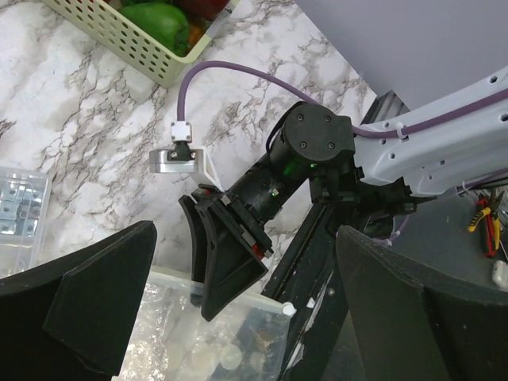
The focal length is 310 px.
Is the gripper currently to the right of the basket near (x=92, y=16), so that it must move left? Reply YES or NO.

YES

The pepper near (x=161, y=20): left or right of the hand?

Left, I think.

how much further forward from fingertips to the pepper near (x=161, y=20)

Approx. 32.6 cm.

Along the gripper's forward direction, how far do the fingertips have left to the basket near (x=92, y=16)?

33.1 cm ahead.

